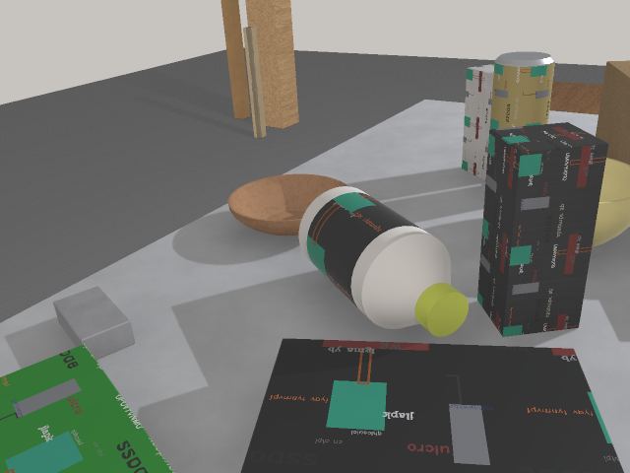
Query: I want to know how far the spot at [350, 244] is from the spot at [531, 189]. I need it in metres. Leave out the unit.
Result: 0.118
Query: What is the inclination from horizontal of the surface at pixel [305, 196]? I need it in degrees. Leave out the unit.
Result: 36
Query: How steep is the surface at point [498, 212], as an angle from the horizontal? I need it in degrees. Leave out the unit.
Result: 90
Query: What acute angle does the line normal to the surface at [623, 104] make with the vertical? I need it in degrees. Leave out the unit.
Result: 90
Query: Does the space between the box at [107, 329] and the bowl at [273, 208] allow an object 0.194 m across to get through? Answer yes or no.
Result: No.
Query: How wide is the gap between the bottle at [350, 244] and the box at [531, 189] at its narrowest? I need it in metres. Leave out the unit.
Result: 0.024
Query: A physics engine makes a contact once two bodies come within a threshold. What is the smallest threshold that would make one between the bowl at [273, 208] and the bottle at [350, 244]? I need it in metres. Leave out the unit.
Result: 0.040
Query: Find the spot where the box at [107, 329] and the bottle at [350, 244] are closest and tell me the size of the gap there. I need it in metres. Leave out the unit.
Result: 0.136
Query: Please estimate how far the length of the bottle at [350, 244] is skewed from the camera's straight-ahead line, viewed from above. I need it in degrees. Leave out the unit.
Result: 24
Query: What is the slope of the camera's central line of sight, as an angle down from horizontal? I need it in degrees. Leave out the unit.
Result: 26
